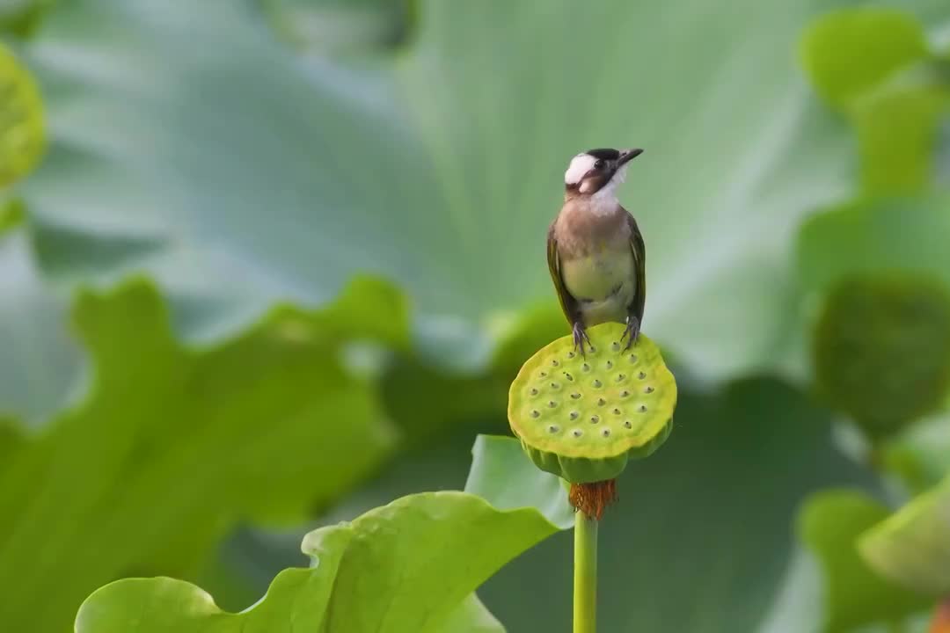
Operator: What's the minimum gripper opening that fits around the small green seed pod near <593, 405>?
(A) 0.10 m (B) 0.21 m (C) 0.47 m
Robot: (A) 0.10 m
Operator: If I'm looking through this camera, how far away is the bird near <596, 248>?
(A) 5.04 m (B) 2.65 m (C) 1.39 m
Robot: (C) 1.39 m
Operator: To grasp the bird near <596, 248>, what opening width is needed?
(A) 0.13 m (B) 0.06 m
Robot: (B) 0.06 m
